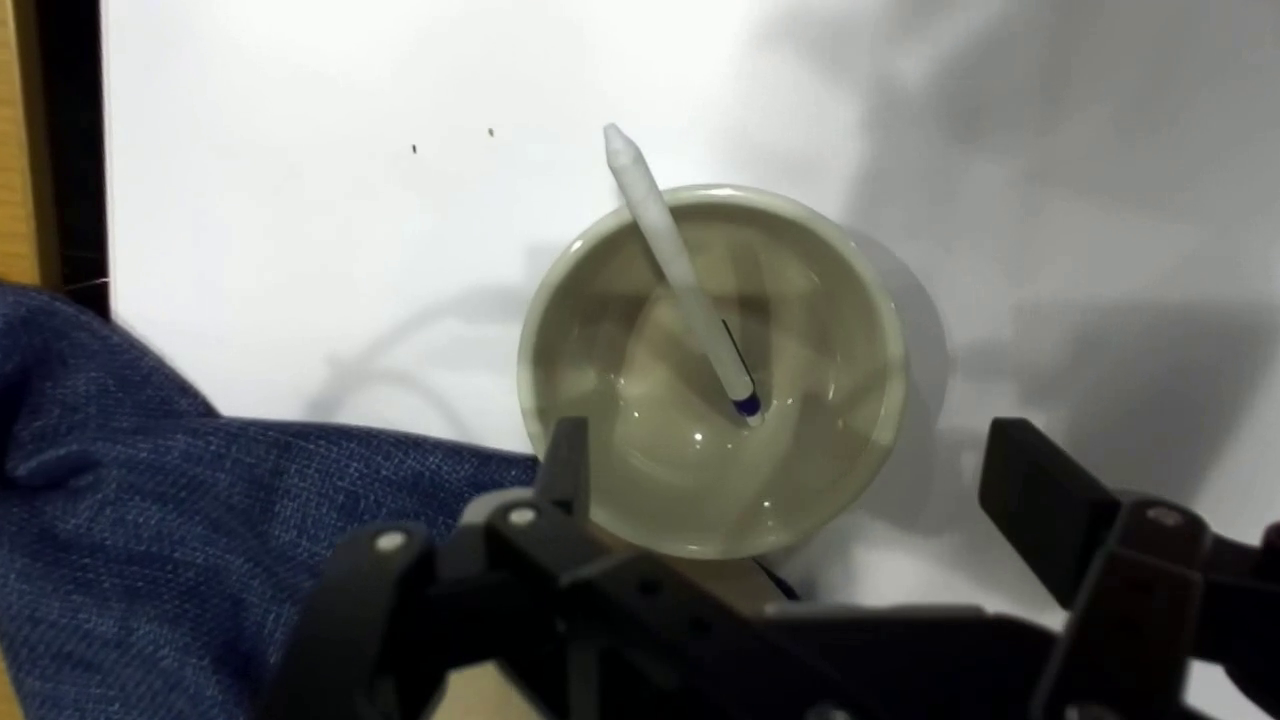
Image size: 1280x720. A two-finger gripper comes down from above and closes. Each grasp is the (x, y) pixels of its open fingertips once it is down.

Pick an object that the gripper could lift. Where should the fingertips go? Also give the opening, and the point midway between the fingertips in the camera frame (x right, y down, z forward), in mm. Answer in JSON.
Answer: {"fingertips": [[675, 359], [774, 348]], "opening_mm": 38, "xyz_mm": [30, -3, 281]}

